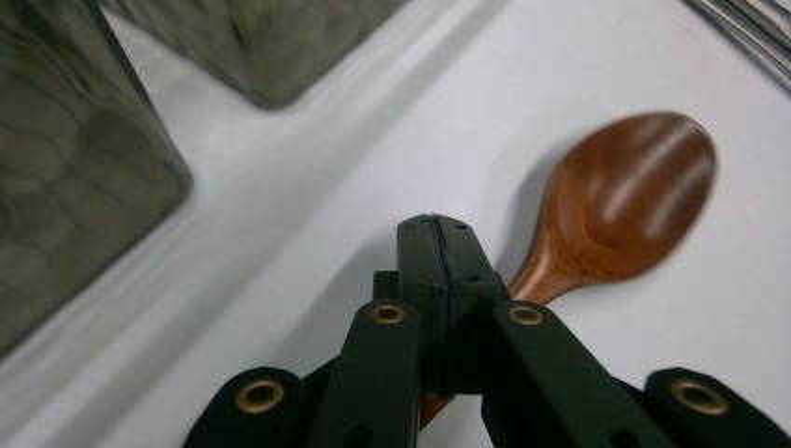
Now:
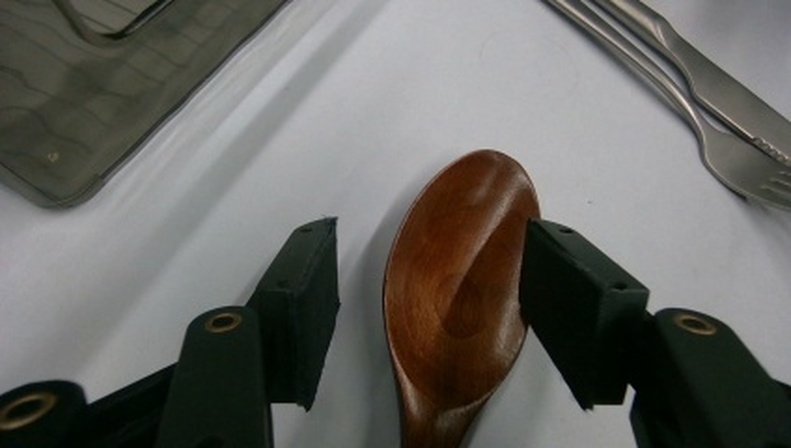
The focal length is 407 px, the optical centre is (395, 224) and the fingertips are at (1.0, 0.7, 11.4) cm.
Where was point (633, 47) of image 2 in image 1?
[761, 39]
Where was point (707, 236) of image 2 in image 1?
out of view
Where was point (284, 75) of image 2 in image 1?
[448, 27]
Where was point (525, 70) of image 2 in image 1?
[656, 47]
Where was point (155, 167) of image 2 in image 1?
[343, 87]
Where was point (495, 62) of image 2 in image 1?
[629, 38]
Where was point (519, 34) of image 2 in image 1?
[650, 16]
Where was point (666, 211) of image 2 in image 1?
out of view
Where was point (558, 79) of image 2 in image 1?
[687, 58]
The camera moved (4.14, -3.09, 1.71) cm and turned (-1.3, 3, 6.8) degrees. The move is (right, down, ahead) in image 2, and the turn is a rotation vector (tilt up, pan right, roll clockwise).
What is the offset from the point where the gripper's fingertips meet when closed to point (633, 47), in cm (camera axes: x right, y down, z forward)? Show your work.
Match in image 1: (761, 39)
Lens distortion: small
With the camera's turn undone = (761, 39) rotated by (1.3, -3, -6.8) degrees = (704, -4)
Shift in x = 704 - 633 = 71 px
Pixels from centre = 704 - 395 = 309 px
Depth = (focal length * move right - pixels from centre * move ahead) / shift = (407 * 4.14 - 309 * 1.71) / 71 = (1684.98 - 528.39) / 71 = 1156.59 / 71 = 16.3 cm
Right of the camera = (x - centre x) * depth / focal length = (633 - 395) * 16.3 / 407 = 9.5 cm
Down from the camera = (y - centre y) * depth / focal length = (47 - 224) * 16.3 / 407 = -7.1 cm
From the fingertips = (right, down, depth) - fingertips = (9.5, -7.1, 16.3) - (1.0, 0.7, 11.4) = (8.5, -7.8, 4.9) cm
Is that point where the fingertips would close? no
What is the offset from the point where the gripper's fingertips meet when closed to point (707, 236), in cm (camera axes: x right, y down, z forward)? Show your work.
Match in image 1: out of view, so can't triangulate
Depth ~ 13.3 cm
Right of the camera ~ 10.4 cm
Down from the camera ~ 0.4 cm
From the fingertips = (right, down, depth) - fingertips = (10.4, 0.4, 13.3) - (1.0, 0.7, 11.4) = (9.4, -0.3, 1.9) cm
Is that point where the fingertips would close? no
